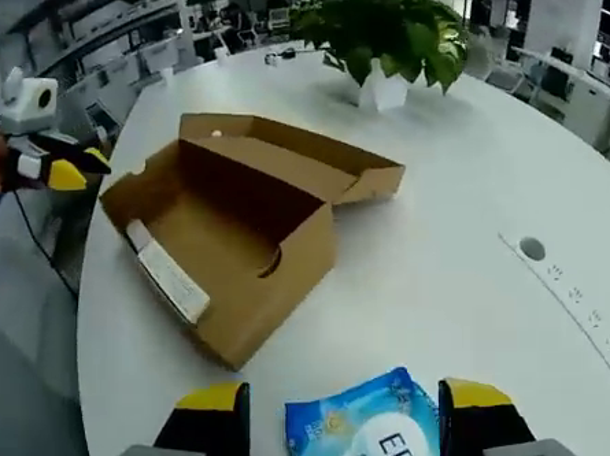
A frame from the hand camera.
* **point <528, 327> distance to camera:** 22 cm.
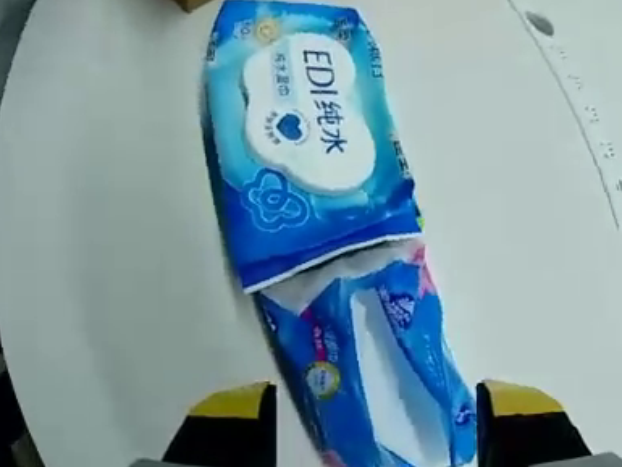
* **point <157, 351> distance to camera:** 19 cm.
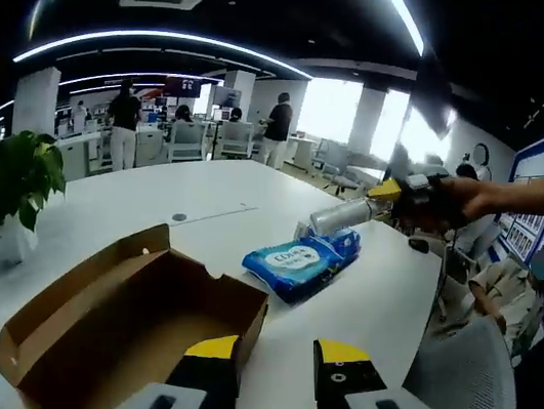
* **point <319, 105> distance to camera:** 459 cm.
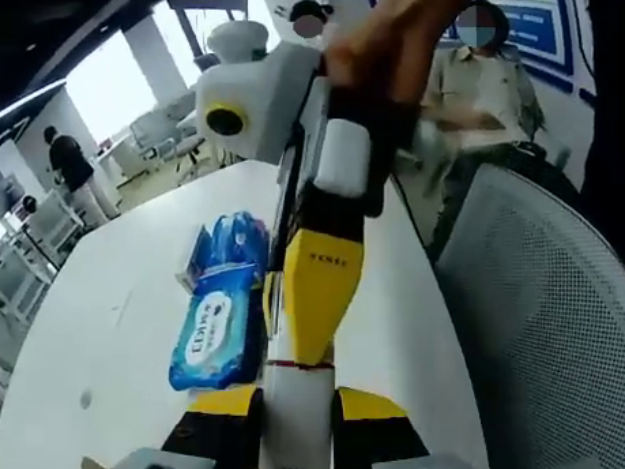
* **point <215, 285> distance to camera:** 38 cm.
